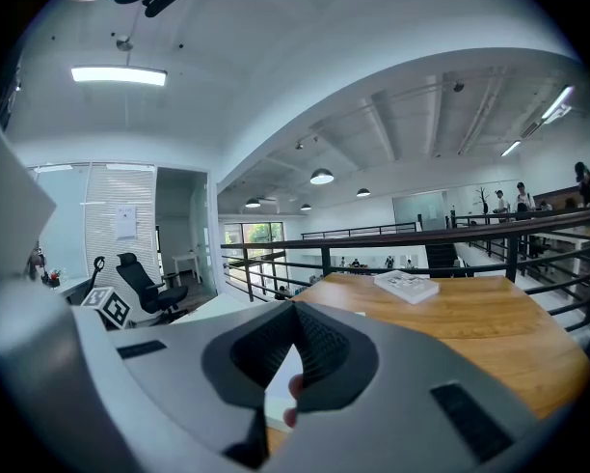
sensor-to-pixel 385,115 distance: 271 cm
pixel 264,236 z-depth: 791 cm
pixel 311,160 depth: 494 cm
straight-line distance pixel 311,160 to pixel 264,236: 470 cm
